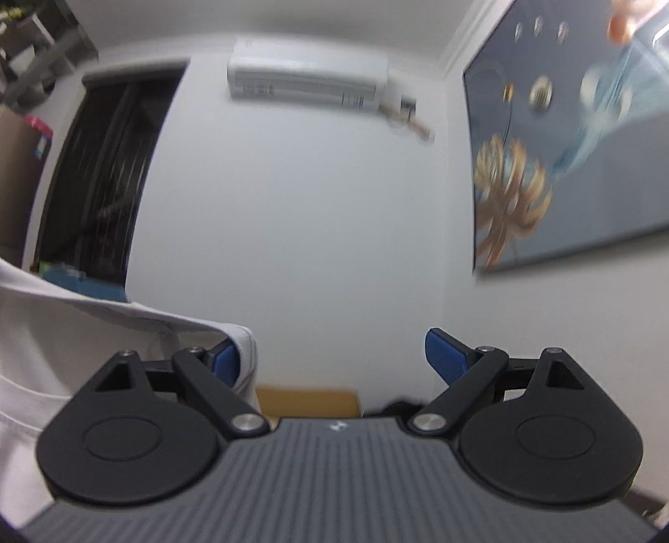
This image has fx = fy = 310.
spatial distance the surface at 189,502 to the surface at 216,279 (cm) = 138
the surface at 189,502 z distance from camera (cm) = 3
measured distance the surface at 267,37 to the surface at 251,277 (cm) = 142
